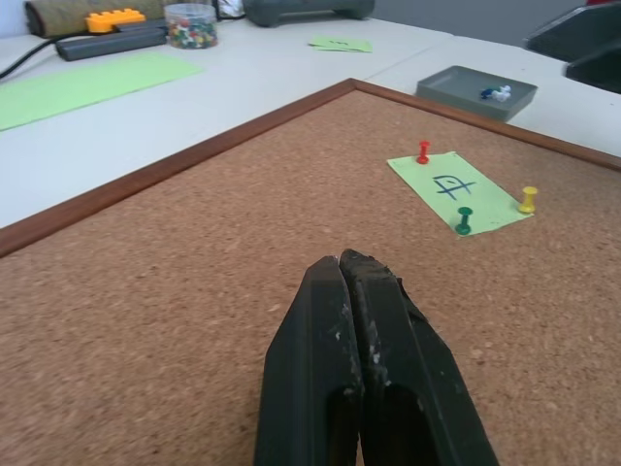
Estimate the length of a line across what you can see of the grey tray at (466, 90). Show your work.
Physical span ≈ 9.7 cm
Opposite edges: (424, 79), (525, 105)
Apparent span = √((525 - 424)² + (105 - 79)²) = 104 px
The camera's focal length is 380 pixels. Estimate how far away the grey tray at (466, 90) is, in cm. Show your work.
Depth = focal length × physical span / apparent span = 380 × 9.7 / 104 = 35.4 cm
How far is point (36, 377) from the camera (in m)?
0.124
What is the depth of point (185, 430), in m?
0.113
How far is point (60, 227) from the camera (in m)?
0.180
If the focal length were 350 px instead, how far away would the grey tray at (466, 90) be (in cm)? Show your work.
Depth = focal length × physical span / apparent span = 350 × 9.7 / 104 = 32.6 cm
